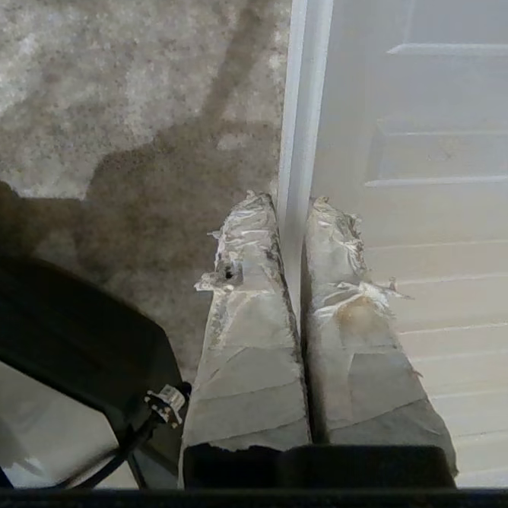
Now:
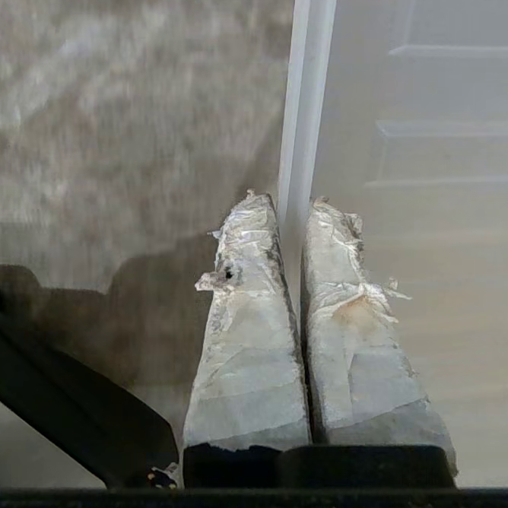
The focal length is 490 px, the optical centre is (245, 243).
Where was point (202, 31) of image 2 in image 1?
[176, 27]
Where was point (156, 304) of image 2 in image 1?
[149, 296]
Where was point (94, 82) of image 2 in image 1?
[64, 85]
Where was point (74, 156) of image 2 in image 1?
[52, 162]
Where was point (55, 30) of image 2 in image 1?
[13, 27]
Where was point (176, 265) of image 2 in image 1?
[165, 263]
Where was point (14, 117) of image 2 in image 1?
out of view
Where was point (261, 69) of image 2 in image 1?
[243, 69]
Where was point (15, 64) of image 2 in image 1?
out of view
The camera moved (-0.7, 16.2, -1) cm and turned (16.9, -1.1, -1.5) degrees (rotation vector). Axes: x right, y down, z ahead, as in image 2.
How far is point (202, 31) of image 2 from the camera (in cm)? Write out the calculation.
Same point in image 1: (176, 27)
Lens distortion: small
With the camera's turn undone = (176, 27) rotated by (-16.9, 1.1, 1.5) degrees = (194, 183)
Shift in y = 183 - 31 = 152 px
Pixels from centre = 183 - 243 = -60 px
Depth = (focal length · move down - pixels from centre · move ahead) / shift = (490 · 16.2 - (-60) · (-1)) / 152 = (7938 - 60) / 152 = 7878 / 152 = 51.8 cm
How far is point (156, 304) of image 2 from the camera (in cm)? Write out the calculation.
Same point in image 1: (149, 296)
Lens distortion: small
With the camera's turn undone = (149, 296) rotated by (-16.9, 1.1, 1.5) degrees = (148, 448)
Shift in y = 448 - 304 = 144 px
Pixels from centre = 448 - 243 = 205 px
Depth = (focal length · move down - pixels from centre · move ahead) / shift = (490 · 16.2 - 205 · (-1)) / 144 = (7938 - (-205)) / 144 = 8143 / 144 = 56.5 cm
